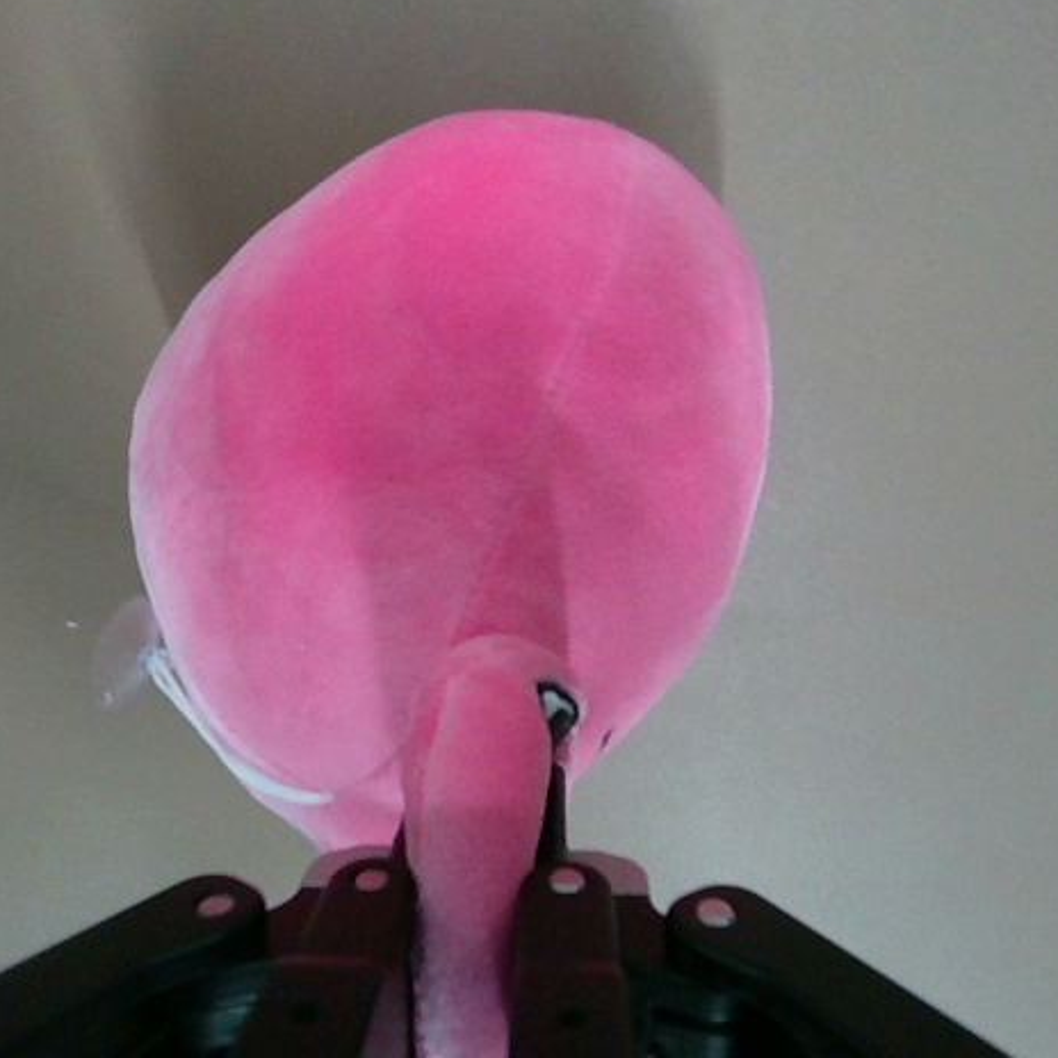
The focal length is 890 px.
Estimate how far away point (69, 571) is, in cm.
31.1
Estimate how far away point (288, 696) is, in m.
0.151
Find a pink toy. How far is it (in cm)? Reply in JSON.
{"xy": [450, 432], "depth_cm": 14.2}
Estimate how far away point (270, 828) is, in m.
0.393
